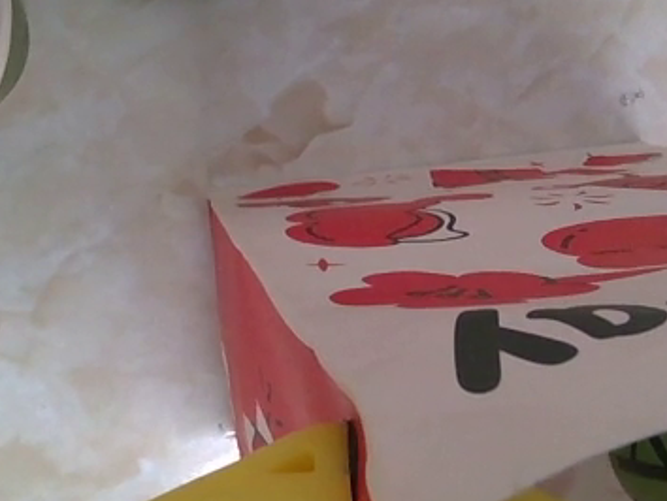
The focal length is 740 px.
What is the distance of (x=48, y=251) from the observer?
0.297 meters

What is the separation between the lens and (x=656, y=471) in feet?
0.585

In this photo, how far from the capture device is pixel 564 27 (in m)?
0.331

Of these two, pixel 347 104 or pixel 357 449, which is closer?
pixel 357 449

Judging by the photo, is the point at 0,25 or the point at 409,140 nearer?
the point at 0,25

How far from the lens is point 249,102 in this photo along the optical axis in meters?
0.305

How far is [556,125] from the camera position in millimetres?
338

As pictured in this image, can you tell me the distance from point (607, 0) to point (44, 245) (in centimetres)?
27.0

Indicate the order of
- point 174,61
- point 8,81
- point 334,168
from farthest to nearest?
point 334,168
point 174,61
point 8,81

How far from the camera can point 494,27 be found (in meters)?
0.324

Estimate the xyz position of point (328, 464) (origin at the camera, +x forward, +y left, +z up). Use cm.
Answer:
(8.3, 0.0, -2.3)

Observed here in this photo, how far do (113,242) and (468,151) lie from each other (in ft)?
0.515

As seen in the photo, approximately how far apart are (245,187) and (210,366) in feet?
0.254

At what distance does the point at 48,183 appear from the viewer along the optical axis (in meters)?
0.292

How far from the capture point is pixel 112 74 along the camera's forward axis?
0.290m

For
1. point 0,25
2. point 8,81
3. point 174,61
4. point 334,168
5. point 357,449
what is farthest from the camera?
point 334,168

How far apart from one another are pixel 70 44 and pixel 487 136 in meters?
0.180

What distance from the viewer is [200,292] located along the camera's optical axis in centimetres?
31.3

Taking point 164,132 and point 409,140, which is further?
point 409,140

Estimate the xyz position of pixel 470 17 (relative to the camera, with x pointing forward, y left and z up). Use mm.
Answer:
(320, -61, 103)

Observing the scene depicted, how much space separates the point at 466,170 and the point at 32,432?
20.8cm

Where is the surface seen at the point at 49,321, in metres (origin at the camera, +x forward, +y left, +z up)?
(0.301, 0.113, -0.028)

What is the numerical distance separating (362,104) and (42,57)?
0.130m
